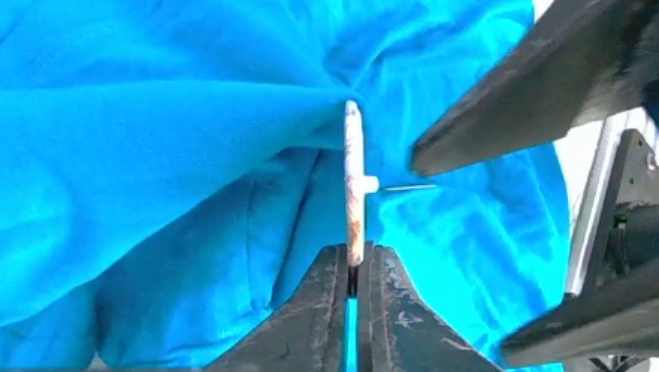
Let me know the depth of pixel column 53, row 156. around 20.7 cm
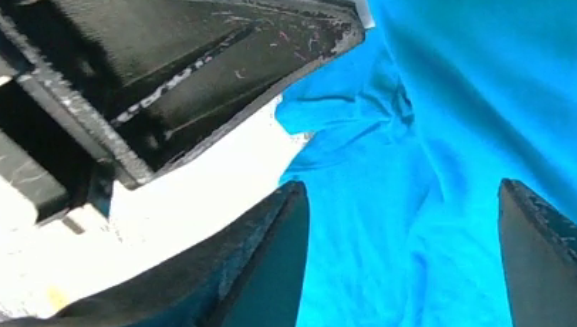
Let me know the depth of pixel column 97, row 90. around 18.1 cm
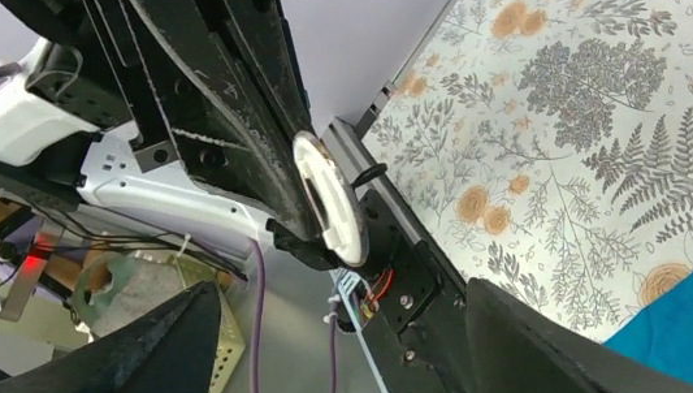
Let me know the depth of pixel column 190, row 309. around 11.8 cm
